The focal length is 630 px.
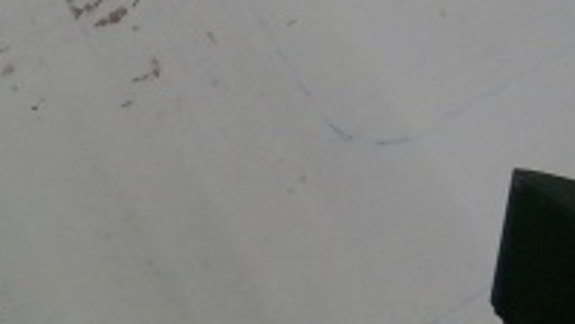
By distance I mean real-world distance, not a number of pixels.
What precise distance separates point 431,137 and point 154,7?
143 millimetres

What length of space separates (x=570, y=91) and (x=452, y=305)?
12.2cm

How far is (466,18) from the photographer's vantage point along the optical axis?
32.6cm

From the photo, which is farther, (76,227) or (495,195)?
(495,195)

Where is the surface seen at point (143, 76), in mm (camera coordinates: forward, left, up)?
(285, 67, 40)

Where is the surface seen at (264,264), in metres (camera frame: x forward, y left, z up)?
(0.273, 0.011, -0.044)

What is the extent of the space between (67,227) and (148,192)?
0.038 metres

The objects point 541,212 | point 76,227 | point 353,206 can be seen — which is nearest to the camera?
point 541,212

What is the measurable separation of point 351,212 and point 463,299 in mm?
60

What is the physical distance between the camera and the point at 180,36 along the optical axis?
0.294 metres

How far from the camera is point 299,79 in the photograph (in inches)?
11.80

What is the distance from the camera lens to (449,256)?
29.1 centimetres

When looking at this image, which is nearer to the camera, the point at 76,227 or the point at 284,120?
the point at 76,227

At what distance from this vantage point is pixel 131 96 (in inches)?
11.06

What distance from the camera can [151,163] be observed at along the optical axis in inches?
10.82

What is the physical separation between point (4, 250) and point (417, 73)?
0.206m

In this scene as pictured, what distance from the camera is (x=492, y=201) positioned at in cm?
30.2

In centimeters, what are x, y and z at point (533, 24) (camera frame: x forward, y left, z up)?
(33.3, -11.8, 6.7)

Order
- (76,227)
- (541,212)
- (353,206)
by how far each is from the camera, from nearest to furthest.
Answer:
(541,212)
(76,227)
(353,206)

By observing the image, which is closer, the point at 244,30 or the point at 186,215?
the point at 186,215

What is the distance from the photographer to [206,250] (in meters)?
0.269

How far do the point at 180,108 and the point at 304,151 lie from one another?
6.0cm

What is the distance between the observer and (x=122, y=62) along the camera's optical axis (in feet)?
0.933
